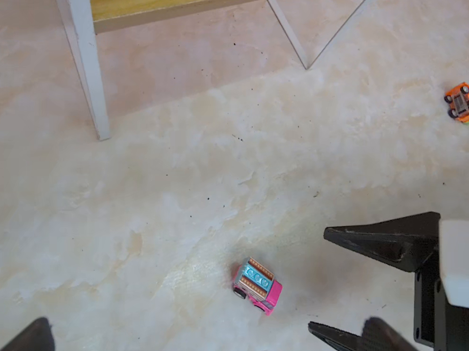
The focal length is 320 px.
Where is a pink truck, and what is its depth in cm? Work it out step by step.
Pixel: (255, 286)
Opposite edges: (236, 271), (277, 299)
Size in pixels = √((277 − 236)² + (299 − 271)²) = 50 px
Real size ≈ 4.5 cm
Distance = focal length × real size ÷ size in pixels = 320 × 4.5 ÷ 50 = 28.8 cm
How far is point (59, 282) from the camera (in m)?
0.289
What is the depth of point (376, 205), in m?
0.381
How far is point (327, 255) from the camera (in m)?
0.347
